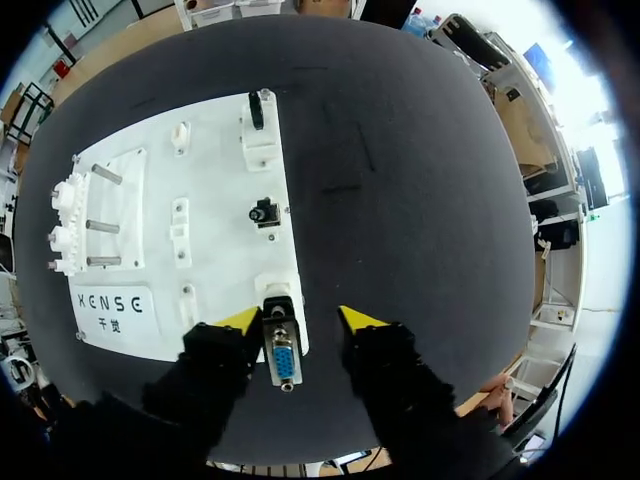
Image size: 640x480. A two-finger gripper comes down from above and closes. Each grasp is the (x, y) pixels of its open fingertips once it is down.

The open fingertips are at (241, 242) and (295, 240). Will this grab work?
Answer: No

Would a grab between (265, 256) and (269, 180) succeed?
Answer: Yes

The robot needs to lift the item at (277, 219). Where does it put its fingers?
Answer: [[240, 218], [294, 215]]

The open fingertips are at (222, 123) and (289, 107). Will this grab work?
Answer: Yes

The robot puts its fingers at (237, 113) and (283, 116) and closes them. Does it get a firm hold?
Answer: Yes

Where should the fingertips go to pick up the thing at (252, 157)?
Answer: [[227, 126], [289, 118]]

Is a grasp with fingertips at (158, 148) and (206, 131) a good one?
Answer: Yes

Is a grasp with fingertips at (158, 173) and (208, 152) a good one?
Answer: No

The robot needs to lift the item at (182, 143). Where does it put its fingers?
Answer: [[167, 139], [198, 131]]

